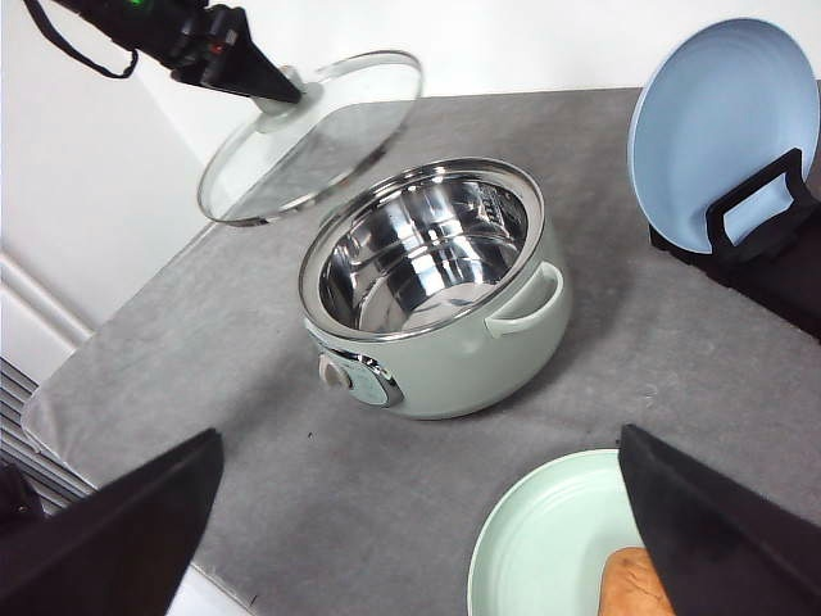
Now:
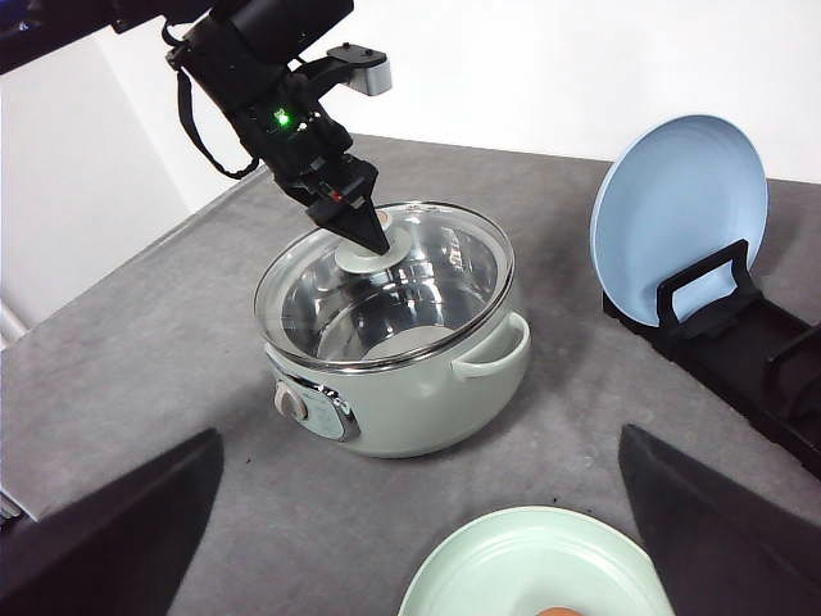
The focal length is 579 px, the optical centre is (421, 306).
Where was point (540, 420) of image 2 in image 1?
[594, 365]
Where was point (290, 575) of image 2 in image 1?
[361, 539]
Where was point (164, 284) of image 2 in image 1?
[211, 274]
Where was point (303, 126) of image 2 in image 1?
moved
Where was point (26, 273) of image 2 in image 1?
[87, 281]
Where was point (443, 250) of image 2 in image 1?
[470, 206]
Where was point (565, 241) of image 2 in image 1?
[604, 178]
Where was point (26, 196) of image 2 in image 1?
[75, 208]
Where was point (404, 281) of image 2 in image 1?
[436, 242]
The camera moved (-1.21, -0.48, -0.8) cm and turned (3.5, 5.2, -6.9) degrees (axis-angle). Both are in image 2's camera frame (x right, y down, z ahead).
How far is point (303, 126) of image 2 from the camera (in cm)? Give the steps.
Match in image 1: it moved, so can't triangulate
Depth by eye ~ 40.9 cm
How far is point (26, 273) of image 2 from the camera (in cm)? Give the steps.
Match in image 1: (87, 281)
Lens distortion: small
Corrected for the turn = (87, 281) rotated by (-3.5, -5.2, 6.9) degrees = (18, 270)
Disparity in x = 18 - 26 = -8 px, too small to triangulate
Depth by eye ~ 135.4 cm
